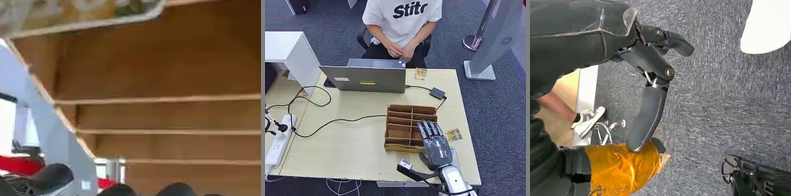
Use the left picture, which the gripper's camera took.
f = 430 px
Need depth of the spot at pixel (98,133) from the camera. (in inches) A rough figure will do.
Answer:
8 inches.
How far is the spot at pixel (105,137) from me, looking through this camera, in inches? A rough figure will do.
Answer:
9 inches.
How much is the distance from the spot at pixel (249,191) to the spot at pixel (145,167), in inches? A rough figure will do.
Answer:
2 inches.
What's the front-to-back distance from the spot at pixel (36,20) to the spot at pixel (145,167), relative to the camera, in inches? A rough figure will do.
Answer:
5 inches.
